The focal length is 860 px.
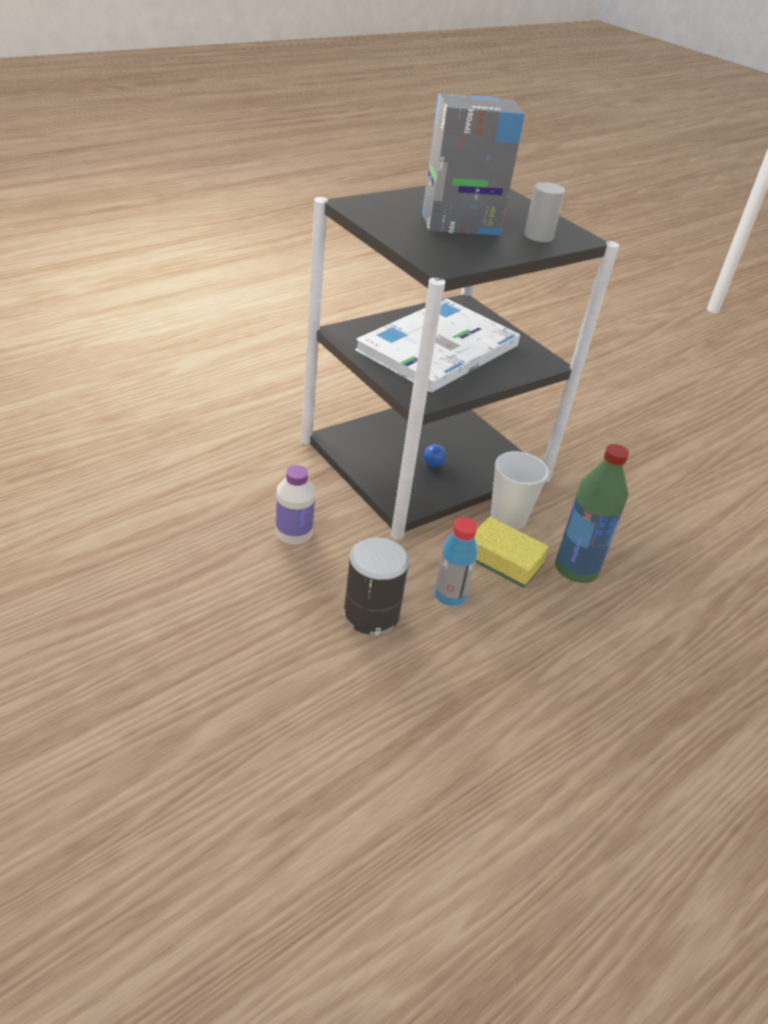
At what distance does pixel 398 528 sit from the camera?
1.241m

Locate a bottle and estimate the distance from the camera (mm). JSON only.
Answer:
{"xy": [594, 518], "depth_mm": 1150}

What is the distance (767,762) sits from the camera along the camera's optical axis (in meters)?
1.022

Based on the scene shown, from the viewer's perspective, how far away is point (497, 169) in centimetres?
107.2

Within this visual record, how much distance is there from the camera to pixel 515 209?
120.9cm

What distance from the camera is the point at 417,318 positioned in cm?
130.0

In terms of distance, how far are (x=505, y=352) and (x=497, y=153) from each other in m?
0.308

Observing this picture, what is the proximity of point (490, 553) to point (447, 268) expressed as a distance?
398 millimetres

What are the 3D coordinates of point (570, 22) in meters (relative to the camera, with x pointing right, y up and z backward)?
(0.968, 2.541, -4.459)

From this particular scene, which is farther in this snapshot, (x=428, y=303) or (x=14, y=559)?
(x=14, y=559)

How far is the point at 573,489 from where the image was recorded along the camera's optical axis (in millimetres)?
1392

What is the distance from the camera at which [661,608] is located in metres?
1.203

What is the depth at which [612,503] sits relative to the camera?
1131mm

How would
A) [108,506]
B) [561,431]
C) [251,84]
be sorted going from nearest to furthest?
[108,506]
[561,431]
[251,84]

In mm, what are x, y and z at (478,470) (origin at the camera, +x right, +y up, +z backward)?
(151, 67, -1377)

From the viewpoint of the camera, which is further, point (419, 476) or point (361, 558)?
point (419, 476)

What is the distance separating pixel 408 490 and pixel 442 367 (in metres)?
0.178

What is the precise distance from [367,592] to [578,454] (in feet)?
1.902
